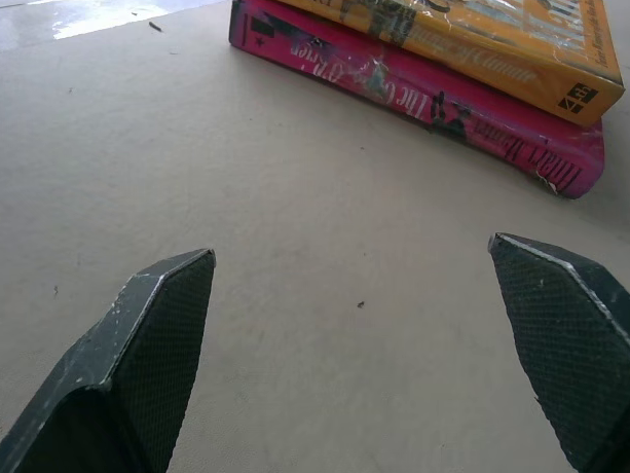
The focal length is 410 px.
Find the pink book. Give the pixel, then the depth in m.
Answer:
(419, 97), 0.227 m

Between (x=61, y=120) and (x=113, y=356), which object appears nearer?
(x=113, y=356)

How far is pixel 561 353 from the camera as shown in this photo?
7.4 cm

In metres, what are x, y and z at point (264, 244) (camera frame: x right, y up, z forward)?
(-0.021, -0.003, 0.167)

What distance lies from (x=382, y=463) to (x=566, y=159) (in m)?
0.185

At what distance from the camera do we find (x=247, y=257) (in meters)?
0.162

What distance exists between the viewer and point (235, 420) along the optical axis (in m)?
0.125

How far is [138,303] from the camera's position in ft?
0.228

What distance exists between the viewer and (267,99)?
226 mm

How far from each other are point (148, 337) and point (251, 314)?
0.270 feet

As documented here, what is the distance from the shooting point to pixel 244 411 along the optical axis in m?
0.127

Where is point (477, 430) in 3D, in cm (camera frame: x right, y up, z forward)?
(5.5, -6.6, 13.7)

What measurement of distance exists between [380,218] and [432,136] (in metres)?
0.078

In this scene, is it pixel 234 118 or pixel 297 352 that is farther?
pixel 234 118

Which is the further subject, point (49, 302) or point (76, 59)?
point (76, 59)

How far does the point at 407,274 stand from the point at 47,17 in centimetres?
24.9

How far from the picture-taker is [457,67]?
0.745 ft

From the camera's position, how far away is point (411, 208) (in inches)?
7.79
